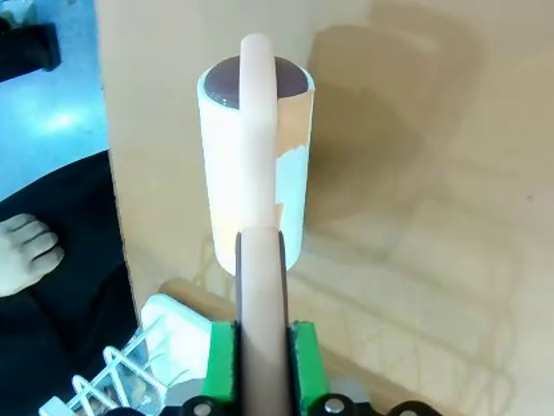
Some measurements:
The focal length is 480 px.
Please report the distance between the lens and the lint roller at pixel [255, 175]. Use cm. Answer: Somewhere near 15.9 cm.
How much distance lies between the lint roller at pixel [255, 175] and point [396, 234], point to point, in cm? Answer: Just about 10.9 cm.
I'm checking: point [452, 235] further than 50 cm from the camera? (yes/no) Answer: No
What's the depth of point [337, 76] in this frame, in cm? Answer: Approximately 21.6 cm.
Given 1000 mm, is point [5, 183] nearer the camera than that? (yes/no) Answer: No
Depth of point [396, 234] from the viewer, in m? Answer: Close to 0.241 m.
